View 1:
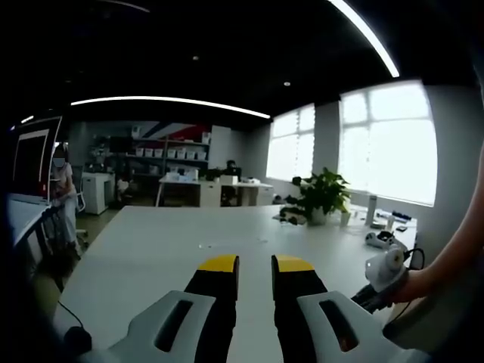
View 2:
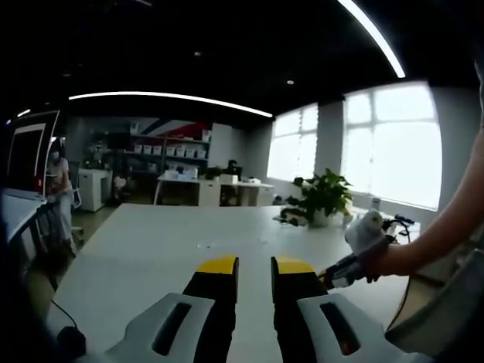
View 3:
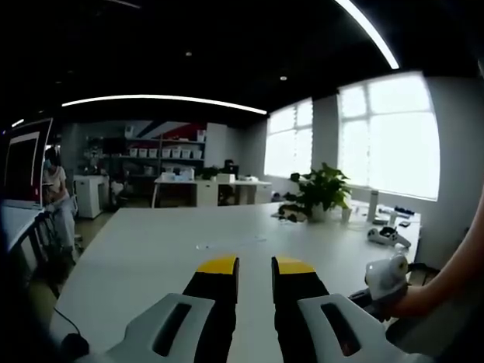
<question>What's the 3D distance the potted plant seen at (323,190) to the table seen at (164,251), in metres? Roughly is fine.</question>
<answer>About 0.9 meters</answer>
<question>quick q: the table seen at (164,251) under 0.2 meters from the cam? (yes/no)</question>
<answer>No</answer>
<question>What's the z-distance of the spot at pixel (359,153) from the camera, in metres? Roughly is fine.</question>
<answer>About 2.2 meters</answer>
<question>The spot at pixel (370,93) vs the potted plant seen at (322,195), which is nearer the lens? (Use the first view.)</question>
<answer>The potted plant seen at (322,195)</answer>
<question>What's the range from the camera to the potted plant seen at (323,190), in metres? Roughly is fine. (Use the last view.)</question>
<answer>About 0.9 meters</answer>
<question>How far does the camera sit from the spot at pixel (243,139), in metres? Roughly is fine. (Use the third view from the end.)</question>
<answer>About 5.4 meters</answer>
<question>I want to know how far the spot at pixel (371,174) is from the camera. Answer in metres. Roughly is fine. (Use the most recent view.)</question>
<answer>About 2.0 meters</answer>
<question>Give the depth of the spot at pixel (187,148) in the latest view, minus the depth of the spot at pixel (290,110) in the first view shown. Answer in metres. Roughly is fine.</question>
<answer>0.6 meters</answer>
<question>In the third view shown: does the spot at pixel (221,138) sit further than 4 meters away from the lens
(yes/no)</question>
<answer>Yes</answer>
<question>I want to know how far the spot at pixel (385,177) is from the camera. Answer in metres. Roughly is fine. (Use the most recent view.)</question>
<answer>About 1.8 meters</answer>
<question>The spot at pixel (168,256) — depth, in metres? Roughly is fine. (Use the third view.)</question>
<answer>About 0.5 meters</answer>
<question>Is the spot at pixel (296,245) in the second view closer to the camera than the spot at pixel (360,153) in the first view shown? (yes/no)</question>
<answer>Yes</answer>
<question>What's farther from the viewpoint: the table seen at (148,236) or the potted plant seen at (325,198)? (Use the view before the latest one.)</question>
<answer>The potted plant</answer>
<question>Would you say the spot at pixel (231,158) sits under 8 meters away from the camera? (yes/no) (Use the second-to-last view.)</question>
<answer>Yes</answer>
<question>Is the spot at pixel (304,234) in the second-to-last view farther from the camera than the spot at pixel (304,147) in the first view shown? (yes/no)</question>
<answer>No</answer>
